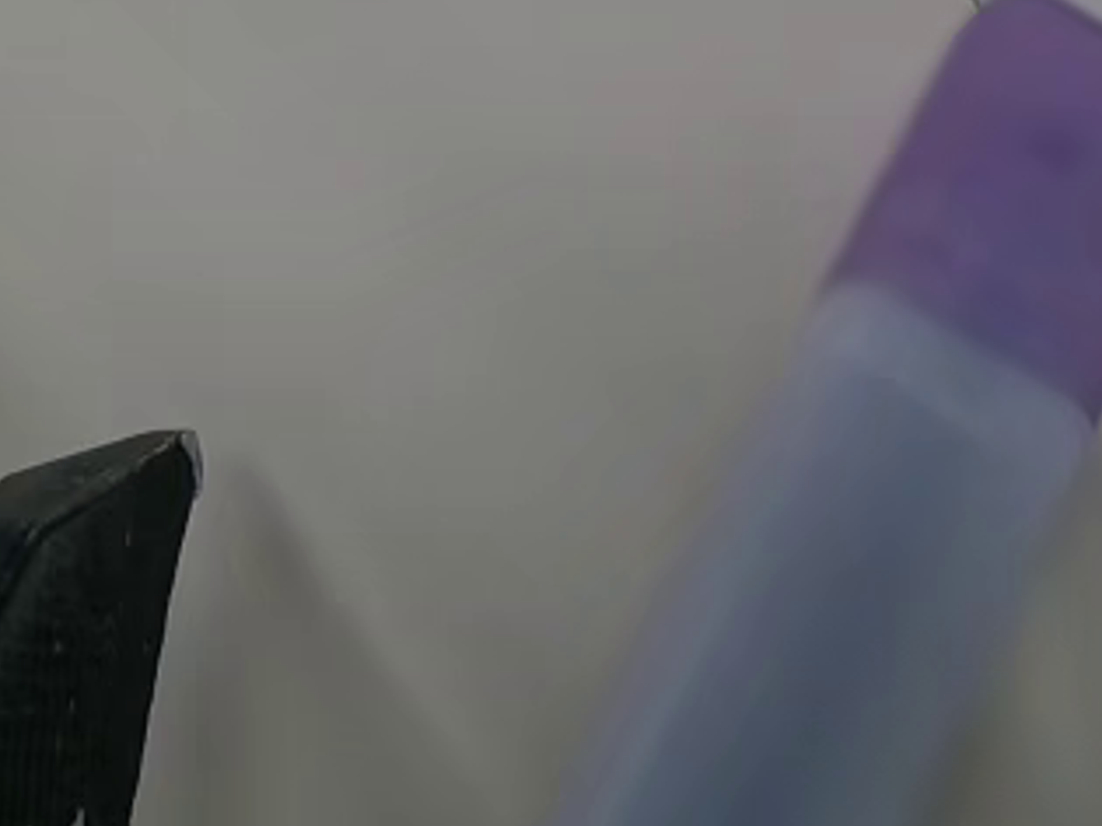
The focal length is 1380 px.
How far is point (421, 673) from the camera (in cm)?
10.8
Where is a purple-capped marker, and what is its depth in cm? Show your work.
Position in the image: (841, 537)
Opposite edges: (687, 558), (973, 706)
Size in pixels = sqrt((973 - 687)^2 + (706 - 558)^2) = 322 px
Actual size: about 2.4 cm
Distance = focal length * actual size / size in pixels = 1380 * 2.4 / 322 = 10.3 cm
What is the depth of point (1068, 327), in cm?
10.6
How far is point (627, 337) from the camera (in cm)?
11.8
